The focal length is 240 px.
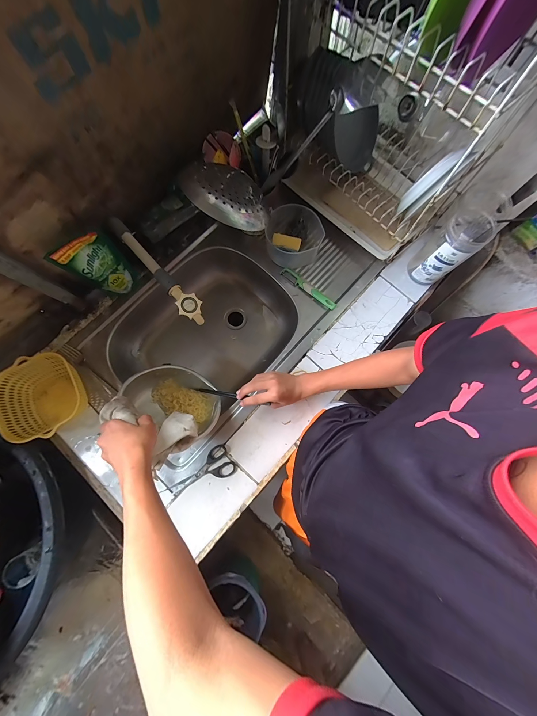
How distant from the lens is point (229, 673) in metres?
0.155

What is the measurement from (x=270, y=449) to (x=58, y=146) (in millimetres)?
688

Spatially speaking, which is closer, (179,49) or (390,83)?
(390,83)

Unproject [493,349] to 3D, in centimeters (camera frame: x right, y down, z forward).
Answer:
(19.5, -0.8, 21.1)

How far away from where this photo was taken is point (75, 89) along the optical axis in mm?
378

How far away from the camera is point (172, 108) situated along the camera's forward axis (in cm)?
52.5

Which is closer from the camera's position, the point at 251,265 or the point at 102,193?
the point at 102,193

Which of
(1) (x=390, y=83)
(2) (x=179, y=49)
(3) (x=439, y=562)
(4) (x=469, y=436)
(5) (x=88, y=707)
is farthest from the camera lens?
(5) (x=88, y=707)

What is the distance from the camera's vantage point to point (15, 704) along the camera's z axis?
601 millimetres

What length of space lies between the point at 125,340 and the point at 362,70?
780 millimetres

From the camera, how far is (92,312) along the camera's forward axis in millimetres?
641

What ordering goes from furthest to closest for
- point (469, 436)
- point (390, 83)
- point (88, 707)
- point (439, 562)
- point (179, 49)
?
point (88, 707)
point (179, 49)
point (390, 83)
point (469, 436)
point (439, 562)

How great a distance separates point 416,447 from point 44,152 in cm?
67.3

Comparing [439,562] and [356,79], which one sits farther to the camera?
[356,79]

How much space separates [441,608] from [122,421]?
1.400ft

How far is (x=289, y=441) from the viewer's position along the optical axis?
0.575 meters

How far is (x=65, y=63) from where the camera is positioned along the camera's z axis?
0.352 metres

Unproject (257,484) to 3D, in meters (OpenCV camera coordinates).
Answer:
(-0.026, 0.289, 0.557)

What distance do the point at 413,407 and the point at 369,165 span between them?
76.9 centimetres

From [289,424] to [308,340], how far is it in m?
0.213

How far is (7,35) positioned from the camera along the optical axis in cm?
29.7

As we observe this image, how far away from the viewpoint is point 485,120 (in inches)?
14.00

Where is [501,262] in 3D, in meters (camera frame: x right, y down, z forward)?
(0.676, -0.278, 0.705)
